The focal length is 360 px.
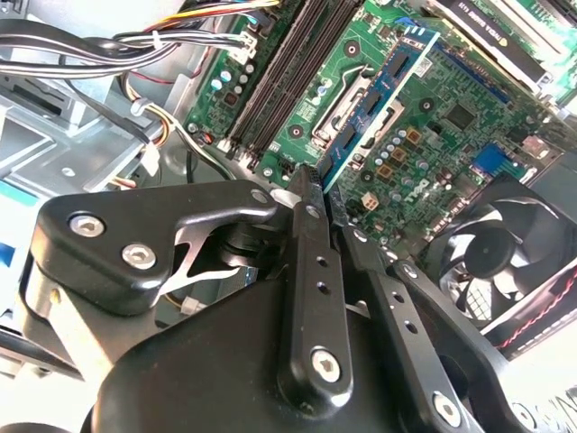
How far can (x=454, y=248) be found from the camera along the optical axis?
272mm

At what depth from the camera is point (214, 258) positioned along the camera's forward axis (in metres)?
0.111

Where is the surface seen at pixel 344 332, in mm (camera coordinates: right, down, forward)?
(12, 25, 75)

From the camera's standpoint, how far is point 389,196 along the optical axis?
322 mm

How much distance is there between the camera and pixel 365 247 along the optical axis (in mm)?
122

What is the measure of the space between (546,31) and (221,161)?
0.262 meters

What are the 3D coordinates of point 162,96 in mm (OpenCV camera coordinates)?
(-103, -97, 294)

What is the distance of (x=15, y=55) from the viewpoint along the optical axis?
0.189 m

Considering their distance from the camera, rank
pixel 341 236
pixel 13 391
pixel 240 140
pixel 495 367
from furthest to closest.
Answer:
1. pixel 13 391
2. pixel 240 140
3. pixel 341 236
4. pixel 495 367

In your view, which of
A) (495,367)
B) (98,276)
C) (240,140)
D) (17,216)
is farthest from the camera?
(240,140)

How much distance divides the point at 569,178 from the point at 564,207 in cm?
2.6

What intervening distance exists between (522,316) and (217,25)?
0.277m

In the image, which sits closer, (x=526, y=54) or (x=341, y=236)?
(x=341, y=236)

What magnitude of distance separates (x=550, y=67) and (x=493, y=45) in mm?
111

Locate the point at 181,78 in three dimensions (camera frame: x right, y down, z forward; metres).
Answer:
(-0.082, -0.106, 0.277)

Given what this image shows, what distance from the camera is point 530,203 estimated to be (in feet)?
0.756

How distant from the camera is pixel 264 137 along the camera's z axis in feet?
0.965

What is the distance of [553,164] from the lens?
26.2 centimetres

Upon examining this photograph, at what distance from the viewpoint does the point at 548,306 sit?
19.1 centimetres

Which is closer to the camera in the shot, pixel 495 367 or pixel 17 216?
pixel 495 367

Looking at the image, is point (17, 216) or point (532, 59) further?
point (532, 59)

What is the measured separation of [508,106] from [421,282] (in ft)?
0.779

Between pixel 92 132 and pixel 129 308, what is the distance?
0.188 m
